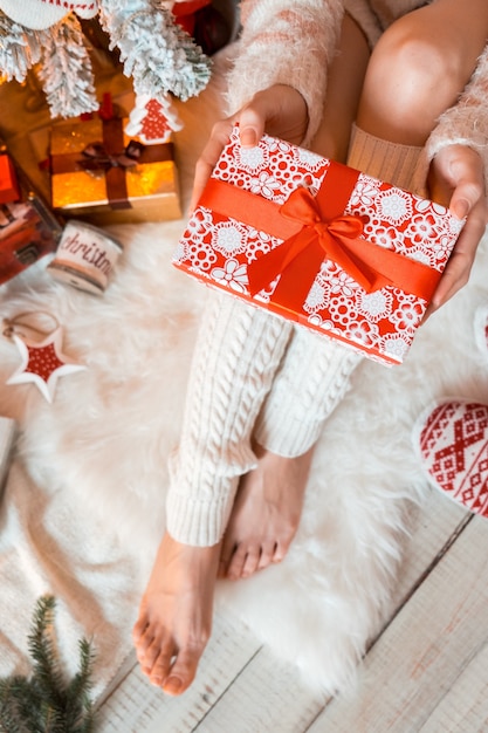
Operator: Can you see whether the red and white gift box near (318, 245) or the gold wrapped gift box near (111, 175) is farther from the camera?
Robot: The gold wrapped gift box is the more distant one.
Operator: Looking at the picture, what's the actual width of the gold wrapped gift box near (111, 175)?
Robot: Roughly 0.192 m.
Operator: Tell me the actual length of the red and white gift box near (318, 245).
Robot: Best guess, 0.250 m.
